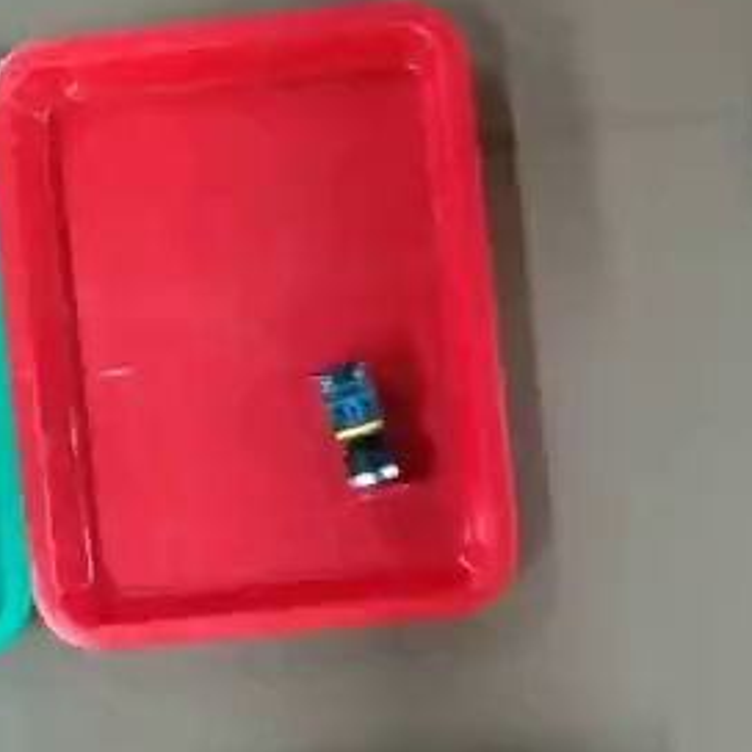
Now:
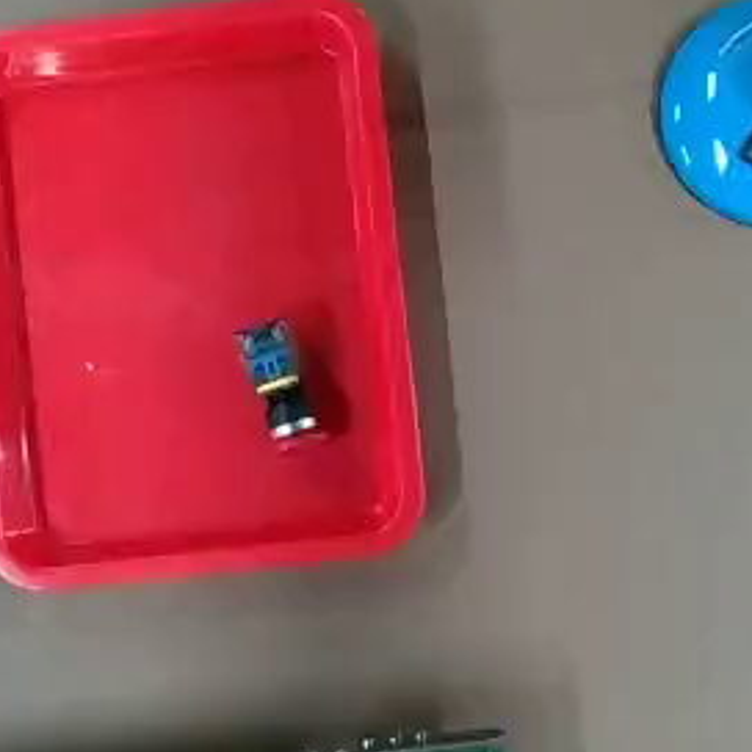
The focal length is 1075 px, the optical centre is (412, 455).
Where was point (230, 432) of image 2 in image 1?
[304, 479]
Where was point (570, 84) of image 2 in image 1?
[673, 103]
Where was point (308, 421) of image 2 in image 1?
[391, 469]
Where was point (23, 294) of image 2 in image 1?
[78, 327]
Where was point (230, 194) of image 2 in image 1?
[304, 220]
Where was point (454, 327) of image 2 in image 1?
[546, 366]
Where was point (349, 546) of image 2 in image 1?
[437, 605]
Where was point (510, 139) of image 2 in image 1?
[607, 163]
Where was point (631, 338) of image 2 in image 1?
[737, 379]
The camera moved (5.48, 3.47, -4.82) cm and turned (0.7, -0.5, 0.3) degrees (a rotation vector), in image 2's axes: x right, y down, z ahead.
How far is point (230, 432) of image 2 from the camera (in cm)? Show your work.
Match in image 1: (304, 479)
Lens distortion: small
Corrected for the turn = (304, 479) rotated by (-0.7, 0.5, -0.3) degrees = (314, 493)
Parallax in x = 314 - 230 = 84 px
Pixels from centre = 314 - 412 = -98 px
Depth = (focal length × move right - pixels from centre × move ahead) / parallax = (1075 × 5.48 - (-98) × (-4.82)) / 84 = (5891 - 472.36) / 84 = 5418.64 / 84 = 64.5 cm
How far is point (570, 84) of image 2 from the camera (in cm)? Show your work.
Match in image 1: (673, 103)
Lens distortion: small
Corrected for the turn = (673, 103) rotated by (-0.7, 0.5, -0.3) degrees = (680, 115)
Parallax in x = 680 - 570 = 110 px
Pixels from centre = 680 - 412 = 268 px
Depth = (focal length × move right - pixels from centre × move ahead) / parallax = (1075 × 5.48 - 268 × (-4.82)) / 110 = (5891 - (-1291.76)) / 110 = 7182.76 / 110 = 65.3 cm
